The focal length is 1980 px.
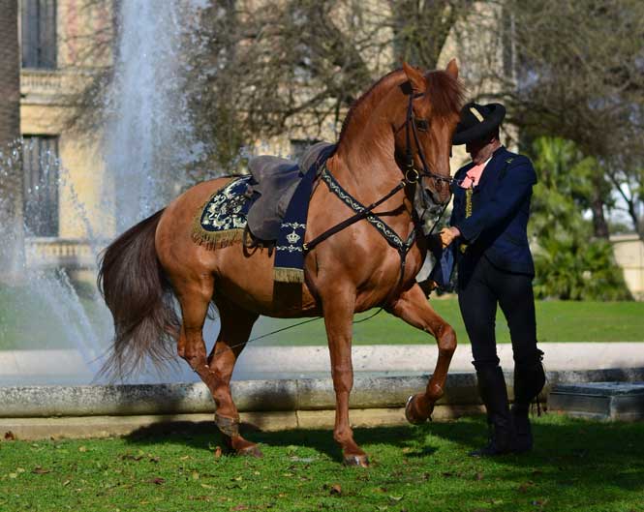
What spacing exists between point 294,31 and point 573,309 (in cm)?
860

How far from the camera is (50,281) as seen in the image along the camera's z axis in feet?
87.9

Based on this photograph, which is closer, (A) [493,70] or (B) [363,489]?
(B) [363,489]

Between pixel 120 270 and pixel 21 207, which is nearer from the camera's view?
pixel 120 270

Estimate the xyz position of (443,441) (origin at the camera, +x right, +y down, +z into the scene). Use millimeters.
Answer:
(774, 1189, 12644)

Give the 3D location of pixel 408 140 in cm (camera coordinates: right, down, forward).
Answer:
(48, -65, 1109)

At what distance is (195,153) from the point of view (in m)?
40.6

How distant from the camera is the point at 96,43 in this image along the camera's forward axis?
4762cm

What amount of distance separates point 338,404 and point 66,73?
1909 inches

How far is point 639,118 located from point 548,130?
2.04m

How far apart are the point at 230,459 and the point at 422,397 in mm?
1325

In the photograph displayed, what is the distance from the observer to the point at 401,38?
39859mm

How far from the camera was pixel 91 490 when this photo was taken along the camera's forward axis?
1050 cm

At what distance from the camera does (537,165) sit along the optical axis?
45531 mm

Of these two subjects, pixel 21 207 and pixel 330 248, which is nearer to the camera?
pixel 330 248

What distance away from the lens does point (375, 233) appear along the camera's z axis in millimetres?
11265

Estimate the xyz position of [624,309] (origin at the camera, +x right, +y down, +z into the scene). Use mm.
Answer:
(5311, 936, 34762)

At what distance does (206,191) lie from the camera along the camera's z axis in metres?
13.0

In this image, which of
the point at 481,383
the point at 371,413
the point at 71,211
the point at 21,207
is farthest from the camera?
the point at 71,211

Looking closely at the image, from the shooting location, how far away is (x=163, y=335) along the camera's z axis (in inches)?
523

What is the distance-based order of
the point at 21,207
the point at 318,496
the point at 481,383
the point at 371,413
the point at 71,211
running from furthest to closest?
the point at 71,211 → the point at 21,207 → the point at 371,413 → the point at 481,383 → the point at 318,496

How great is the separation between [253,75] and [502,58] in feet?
17.8

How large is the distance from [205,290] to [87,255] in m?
41.1
